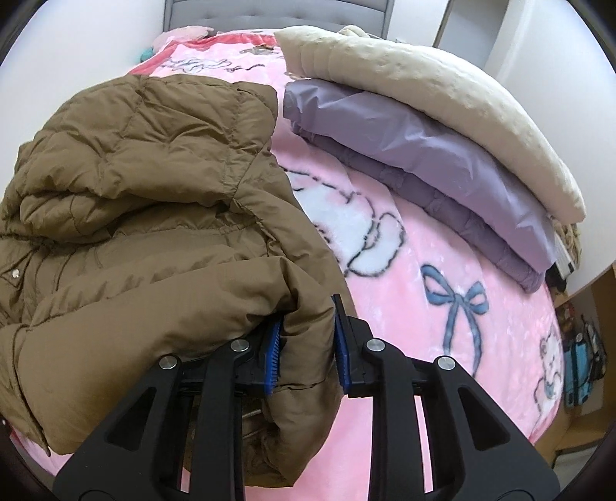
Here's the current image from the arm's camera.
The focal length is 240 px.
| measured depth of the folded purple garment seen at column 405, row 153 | 0.27 m |
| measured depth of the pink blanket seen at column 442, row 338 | 0.22 m |
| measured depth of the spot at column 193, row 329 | 0.08 m |
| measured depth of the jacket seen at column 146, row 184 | 0.17 m |
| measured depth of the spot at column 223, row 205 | 0.20 m |
